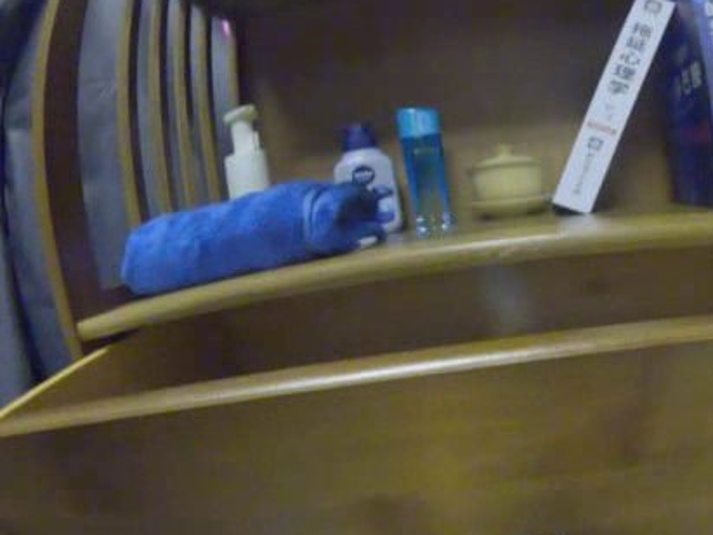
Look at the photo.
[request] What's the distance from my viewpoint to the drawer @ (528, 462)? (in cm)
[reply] ~13.2 cm
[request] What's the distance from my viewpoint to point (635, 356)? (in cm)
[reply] ~12.3 cm
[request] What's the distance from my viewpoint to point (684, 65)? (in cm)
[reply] ~40.7 cm
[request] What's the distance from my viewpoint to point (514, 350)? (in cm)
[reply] ~13.2 cm
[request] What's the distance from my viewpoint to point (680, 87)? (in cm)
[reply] ~43.1 cm
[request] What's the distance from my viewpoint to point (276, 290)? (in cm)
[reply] ~31.4 cm
